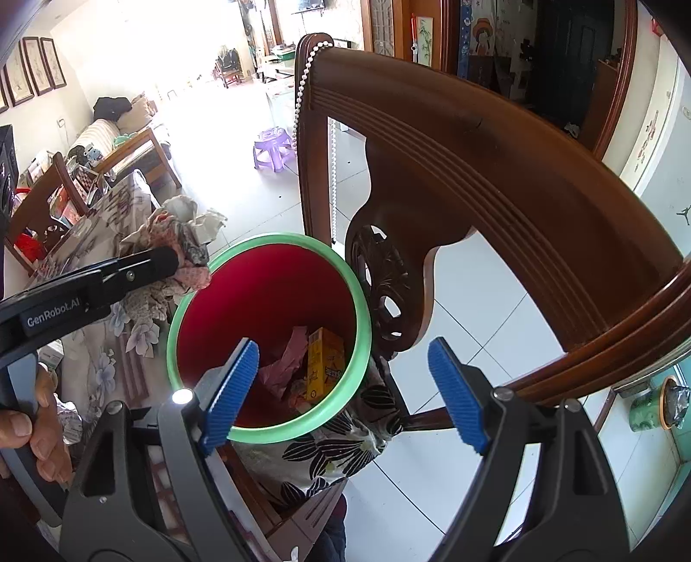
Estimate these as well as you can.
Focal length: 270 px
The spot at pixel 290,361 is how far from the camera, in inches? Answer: 17.3 in
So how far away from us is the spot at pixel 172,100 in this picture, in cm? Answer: 347.6 cm
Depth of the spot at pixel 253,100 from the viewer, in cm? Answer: 274.3 cm
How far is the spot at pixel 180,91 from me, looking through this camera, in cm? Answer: 344.7 cm
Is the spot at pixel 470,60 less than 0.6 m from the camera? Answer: no
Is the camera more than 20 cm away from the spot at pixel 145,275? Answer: no
